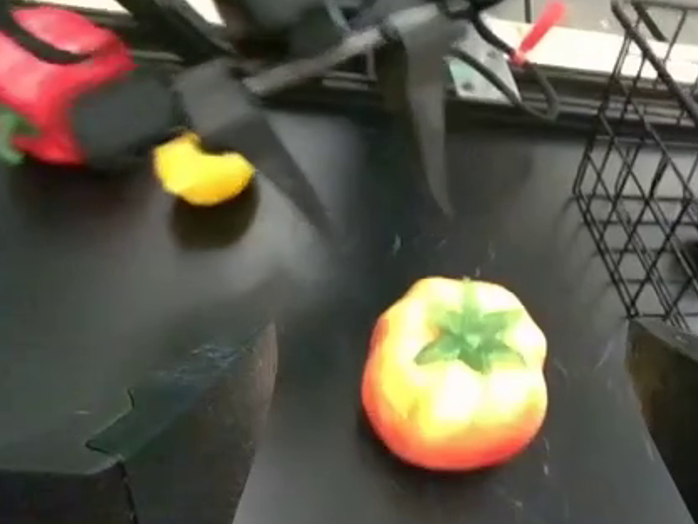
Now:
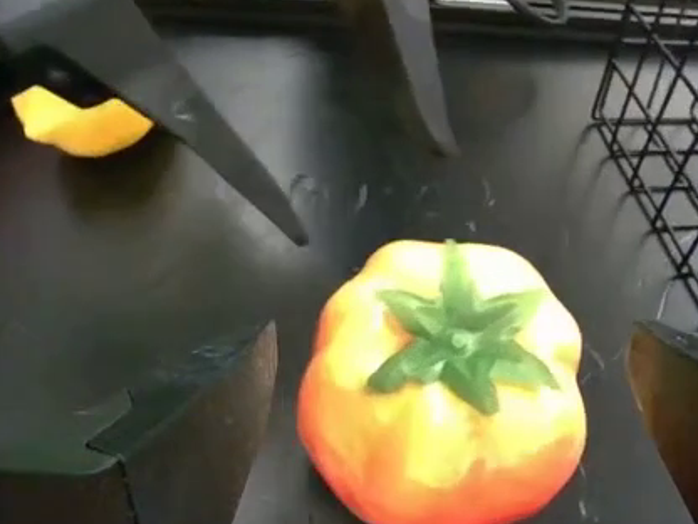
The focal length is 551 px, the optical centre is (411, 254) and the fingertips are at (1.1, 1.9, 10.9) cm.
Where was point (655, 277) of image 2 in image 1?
[611, 316]
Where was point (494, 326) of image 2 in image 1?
[490, 331]
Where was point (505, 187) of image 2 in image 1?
[503, 242]
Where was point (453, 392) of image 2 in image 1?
[468, 365]
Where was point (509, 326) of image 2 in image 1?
[500, 331]
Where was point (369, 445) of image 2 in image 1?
[413, 405]
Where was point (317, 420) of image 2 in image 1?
[379, 381]
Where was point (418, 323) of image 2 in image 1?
[446, 325]
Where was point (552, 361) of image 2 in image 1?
[526, 353]
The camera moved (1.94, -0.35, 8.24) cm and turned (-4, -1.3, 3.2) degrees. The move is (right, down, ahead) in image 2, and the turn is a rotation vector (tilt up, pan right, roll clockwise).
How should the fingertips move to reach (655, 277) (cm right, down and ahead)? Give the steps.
In image 1: (611, 316)
Lens distortion: small
With the camera's turn undone = (611, 316) rotated by (4, 1.3, -3.2) degrees = (626, 266)
Disparity in x = 626 - 655 = -29 px
Pixels from centre = 626 - 411 = 215 px
Depth = (focal length · move right - pixels from centre · move ahead) / disparity = (551 · 1.94 - 215 · 8.24) / (-29) = (1068.94 - 1771.6) / (-29) = -702.66 / (-29) = 24.2 cm
Right of the camera = (x - centre x) · depth / focal length = (655 - 411) · 24.2 / 551 = 10.7 cm
Down from the camera = (y - centre y) · depth / focal length = (277 - 254) · 24.2 / 551 = 1.0 cm
Offset = (right, down, depth) - fingertips = (10.7, 1.0, 24.2) - (1.1, 1.9, 10.9) = (9.6, -0.9, 13.3) cm
If I closed now, would that point be between the fingertips? no
